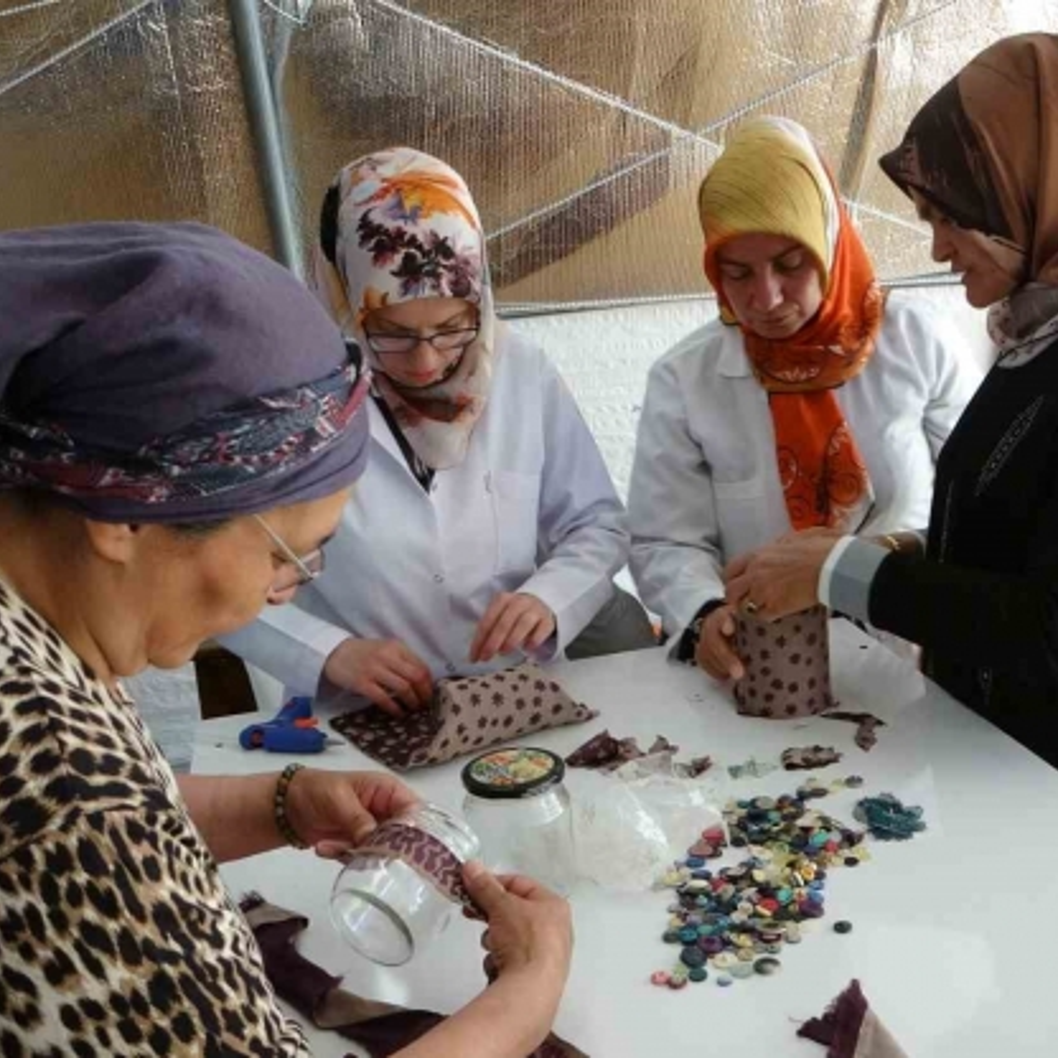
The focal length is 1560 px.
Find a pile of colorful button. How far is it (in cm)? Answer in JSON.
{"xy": [754, 886], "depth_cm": 123.6}
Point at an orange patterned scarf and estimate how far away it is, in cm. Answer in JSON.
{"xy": [827, 342], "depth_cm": 194.8}
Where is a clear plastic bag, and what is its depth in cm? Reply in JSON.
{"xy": [637, 822], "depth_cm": 125.8}
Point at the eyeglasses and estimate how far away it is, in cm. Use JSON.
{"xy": [418, 339], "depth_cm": 176.0}
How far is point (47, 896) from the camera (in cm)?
81.4
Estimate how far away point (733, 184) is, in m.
1.86
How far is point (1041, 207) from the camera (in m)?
1.43
